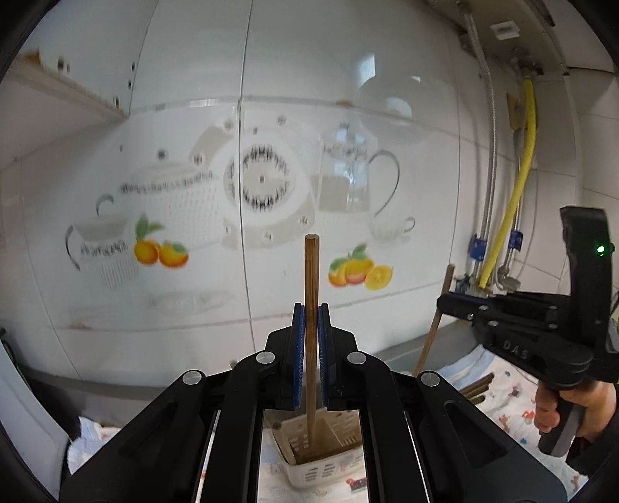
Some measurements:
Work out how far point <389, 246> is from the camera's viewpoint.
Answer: 0.312 meters.
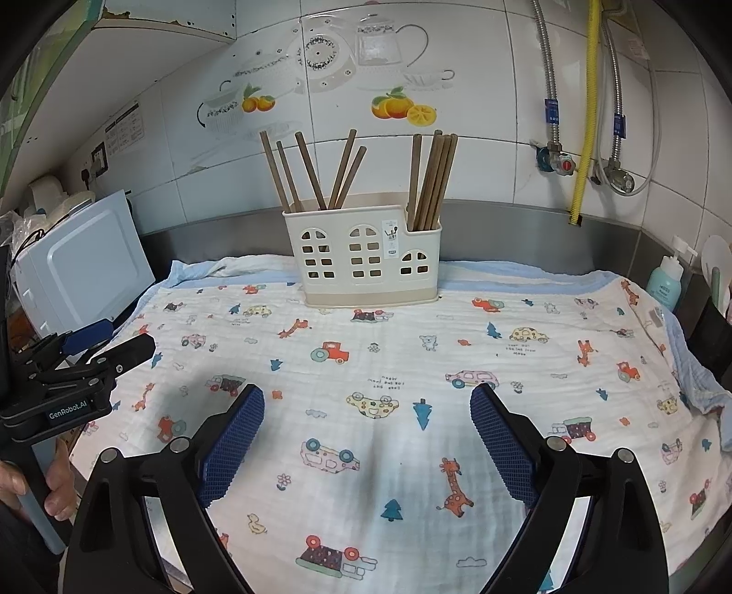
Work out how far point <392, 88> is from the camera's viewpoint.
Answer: 0.331 meters.
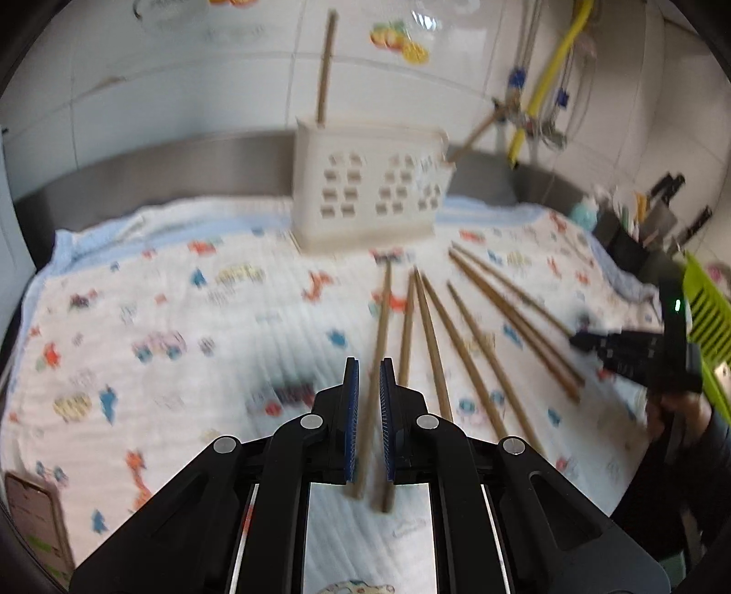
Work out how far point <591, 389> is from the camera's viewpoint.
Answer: 0.224 meters.
